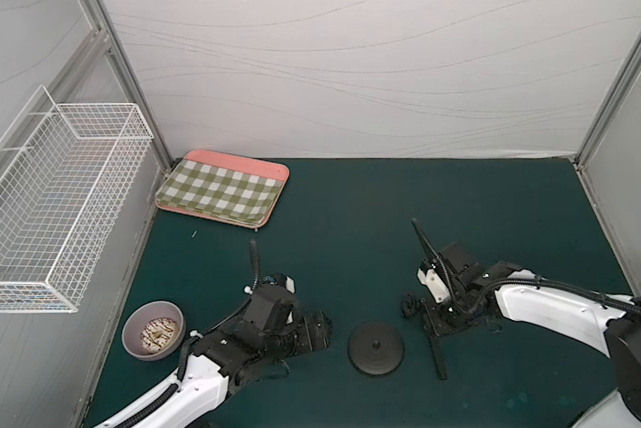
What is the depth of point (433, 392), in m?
0.859
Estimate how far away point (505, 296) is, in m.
0.630
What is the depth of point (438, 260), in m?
0.736
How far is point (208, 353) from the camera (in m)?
0.598
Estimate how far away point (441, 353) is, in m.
0.886
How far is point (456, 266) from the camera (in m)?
0.736
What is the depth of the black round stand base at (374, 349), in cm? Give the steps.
Physical span ~ 11.6 cm
Edge pixels: (345, 349), (403, 349)
Span in the image = 403 - 345 = 58 px
Focal length ~ 440 px
Depth = focal length * physical span / span in the image = 440 * 11.6 / 58 = 88.0 cm
